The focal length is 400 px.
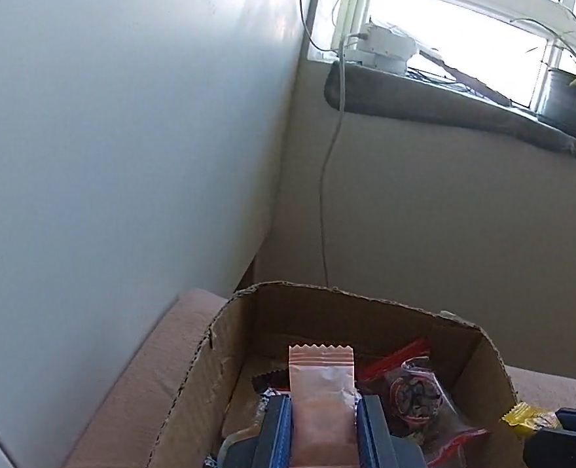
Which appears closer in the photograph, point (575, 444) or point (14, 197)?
point (575, 444)

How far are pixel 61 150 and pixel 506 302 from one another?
0.764 meters

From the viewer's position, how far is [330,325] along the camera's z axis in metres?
0.262

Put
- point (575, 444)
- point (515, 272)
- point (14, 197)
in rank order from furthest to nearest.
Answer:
point (515, 272)
point (14, 197)
point (575, 444)

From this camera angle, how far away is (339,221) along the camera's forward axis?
27.57 inches

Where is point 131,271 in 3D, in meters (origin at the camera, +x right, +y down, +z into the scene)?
(-0.106, 0.023, 0.258)

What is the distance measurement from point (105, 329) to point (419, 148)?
55.4 centimetres

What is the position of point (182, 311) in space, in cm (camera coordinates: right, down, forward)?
(-8.9, 6.2, 32.5)

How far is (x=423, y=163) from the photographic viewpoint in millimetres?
636

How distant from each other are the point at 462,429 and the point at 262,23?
416 mm

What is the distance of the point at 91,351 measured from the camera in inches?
8.43

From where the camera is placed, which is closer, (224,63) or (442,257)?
(224,63)

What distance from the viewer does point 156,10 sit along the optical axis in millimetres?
203

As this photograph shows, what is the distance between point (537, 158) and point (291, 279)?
507 millimetres

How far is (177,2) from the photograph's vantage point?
0.730 feet

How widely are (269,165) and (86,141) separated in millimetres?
437

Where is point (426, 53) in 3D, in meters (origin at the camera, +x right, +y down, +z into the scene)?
(0.365, -0.517, 0.994)

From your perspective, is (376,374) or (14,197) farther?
(376,374)

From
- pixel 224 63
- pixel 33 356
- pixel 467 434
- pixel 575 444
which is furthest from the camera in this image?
pixel 224 63

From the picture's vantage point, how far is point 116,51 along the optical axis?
7.12 inches

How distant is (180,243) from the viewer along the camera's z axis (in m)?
0.337

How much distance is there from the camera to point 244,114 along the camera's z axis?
16.87 inches

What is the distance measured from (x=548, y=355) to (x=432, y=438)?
2.375 ft
